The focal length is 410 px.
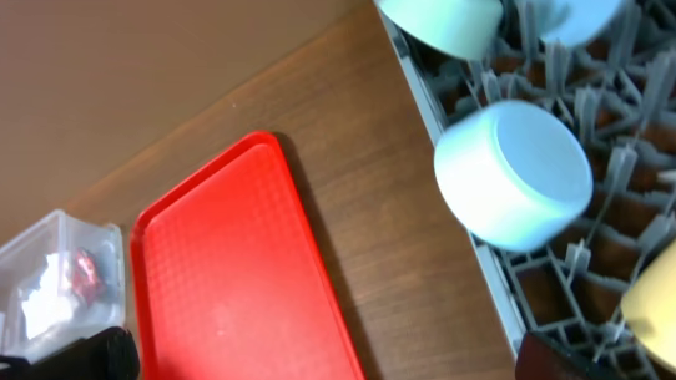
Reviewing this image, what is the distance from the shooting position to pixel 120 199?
0.688 meters

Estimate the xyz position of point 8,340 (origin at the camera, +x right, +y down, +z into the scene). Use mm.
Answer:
(-593, 271, 690)

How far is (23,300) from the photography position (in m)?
0.730

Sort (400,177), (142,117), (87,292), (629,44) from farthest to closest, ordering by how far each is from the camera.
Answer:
(142,117) > (87,292) > (400,177) > (629,44)

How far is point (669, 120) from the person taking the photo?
346 mm

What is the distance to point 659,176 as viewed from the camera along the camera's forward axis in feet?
1.121

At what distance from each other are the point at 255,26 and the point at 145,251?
37.2 cm

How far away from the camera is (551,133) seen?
30.6cm

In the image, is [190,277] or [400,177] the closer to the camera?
[400,177]

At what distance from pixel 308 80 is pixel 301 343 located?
0.346 metres

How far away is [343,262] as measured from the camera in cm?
45.2

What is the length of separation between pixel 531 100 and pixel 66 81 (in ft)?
1.907

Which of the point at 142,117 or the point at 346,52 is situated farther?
the point at 142,117

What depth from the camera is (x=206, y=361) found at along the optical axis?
0.492 m

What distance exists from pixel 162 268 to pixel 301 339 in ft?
0.861

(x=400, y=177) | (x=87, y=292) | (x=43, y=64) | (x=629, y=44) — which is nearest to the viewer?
(x=629, y=44)

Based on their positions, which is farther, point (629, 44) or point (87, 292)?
point (87, 292)

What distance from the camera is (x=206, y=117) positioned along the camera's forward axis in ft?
2.126

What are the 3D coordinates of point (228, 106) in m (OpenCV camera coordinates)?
(-0.171, -0.130, 0.630)

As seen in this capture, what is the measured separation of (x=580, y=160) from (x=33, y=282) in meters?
0.872

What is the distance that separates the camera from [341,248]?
45.9cm

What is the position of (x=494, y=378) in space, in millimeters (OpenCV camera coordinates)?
(135, 163, 348)

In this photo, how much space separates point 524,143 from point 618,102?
14.0cm
